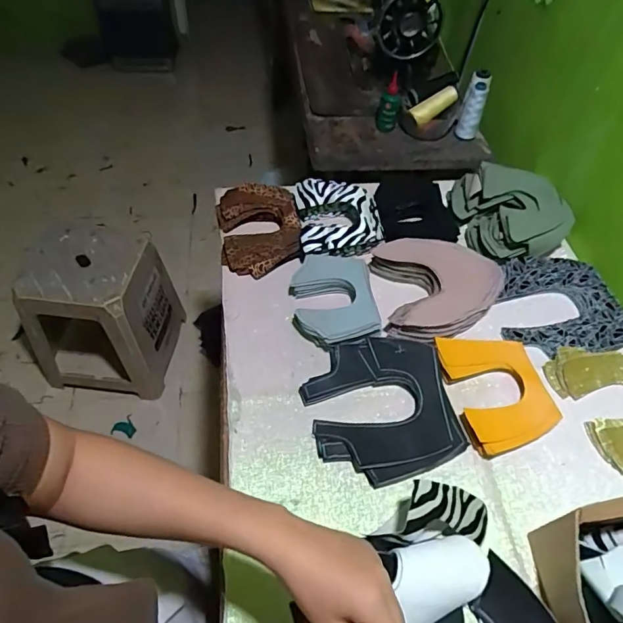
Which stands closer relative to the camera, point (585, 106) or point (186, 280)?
point (585, 106)

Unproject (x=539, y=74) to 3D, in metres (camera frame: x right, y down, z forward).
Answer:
(0.424, -0.441, 0.877)

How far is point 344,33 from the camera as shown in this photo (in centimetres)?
120.9

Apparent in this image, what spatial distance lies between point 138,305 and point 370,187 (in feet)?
2.319

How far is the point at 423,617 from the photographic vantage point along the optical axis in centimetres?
46.0

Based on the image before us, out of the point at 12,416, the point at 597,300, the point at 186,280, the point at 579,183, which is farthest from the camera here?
the point at 186,280

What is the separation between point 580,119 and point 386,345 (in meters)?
0.501

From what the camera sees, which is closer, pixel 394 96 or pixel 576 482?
pixel 576 482

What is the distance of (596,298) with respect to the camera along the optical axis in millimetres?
718

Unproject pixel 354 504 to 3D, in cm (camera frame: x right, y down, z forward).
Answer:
(5.0, 22.4, 54.8)

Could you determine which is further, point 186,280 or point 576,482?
point 186,280

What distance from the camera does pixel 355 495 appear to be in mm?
553

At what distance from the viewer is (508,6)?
0.960 m

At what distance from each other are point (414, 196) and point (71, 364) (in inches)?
42.19

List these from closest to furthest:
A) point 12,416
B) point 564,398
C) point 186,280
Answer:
1. point 12,416
2. point 564,398
3. point 186,280

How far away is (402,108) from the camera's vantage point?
97.6cm

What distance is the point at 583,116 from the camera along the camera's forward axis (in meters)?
0.759

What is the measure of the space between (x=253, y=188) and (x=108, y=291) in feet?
1.727

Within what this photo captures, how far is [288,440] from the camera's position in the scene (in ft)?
1.948

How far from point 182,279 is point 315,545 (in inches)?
56.57

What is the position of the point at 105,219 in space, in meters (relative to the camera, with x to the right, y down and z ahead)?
(-0.809, -0.363, 1.849)

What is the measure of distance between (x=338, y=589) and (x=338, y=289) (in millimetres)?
453

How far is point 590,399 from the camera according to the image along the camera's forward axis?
24.93 inches
